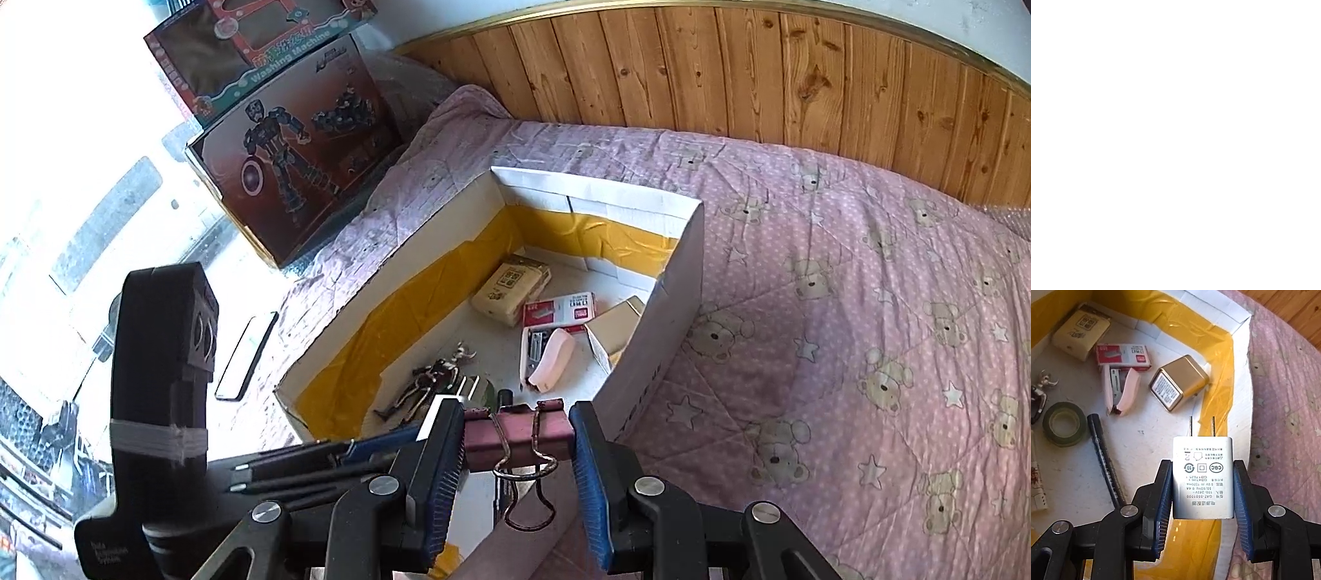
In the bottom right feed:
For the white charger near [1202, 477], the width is 1.2 inches.
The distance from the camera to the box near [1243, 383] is 8.6 inches.
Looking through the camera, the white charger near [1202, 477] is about 4.3 inches away.
